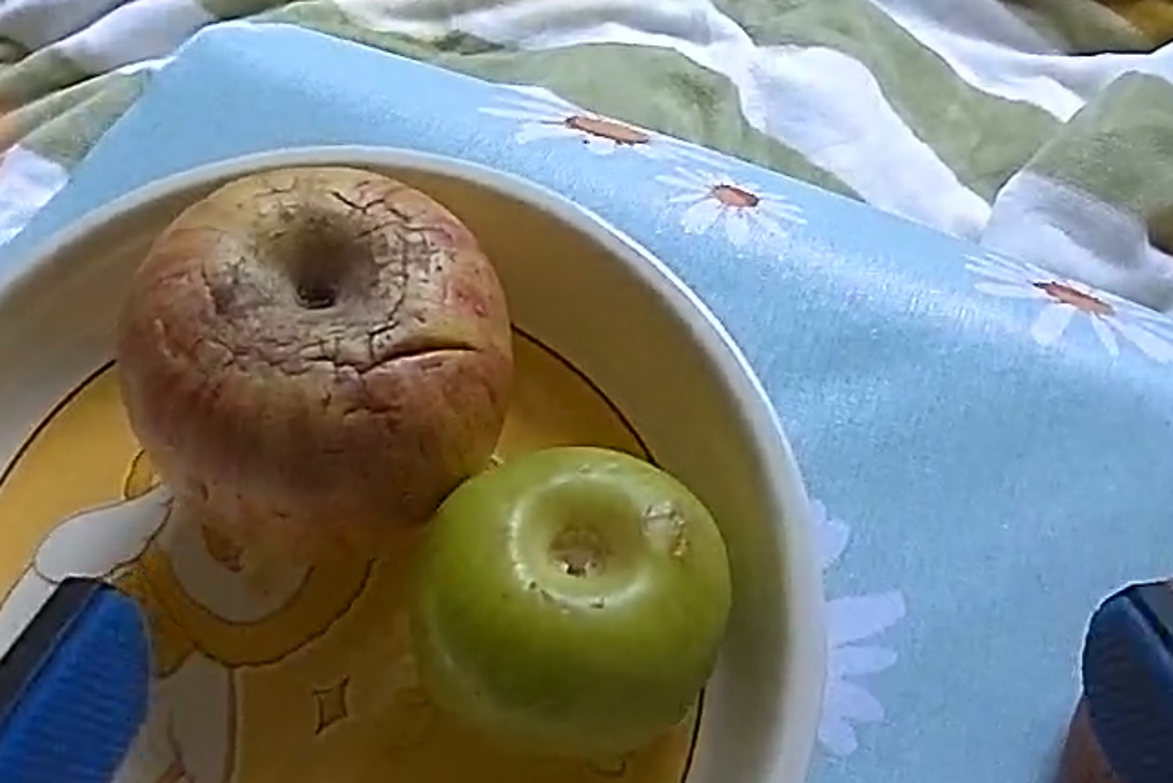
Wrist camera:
> To tow the small green apple at pixel column 574, row 596 farther from the wrinkled reddish apple at pixel column 315, row 342, which way should the robot drag it, right or left?
right
> Rotating the picture 90 degrees counterclockwise, which would sit farther right, the small green apple at pixel column 574, row 596 or the wrinkled reddish apple at pixel column 315, row 342?
the small green apple
> Is a right pan the correct fix for the wrinkled reddish apple at pixel column 315, row 342 being off-centre?
no
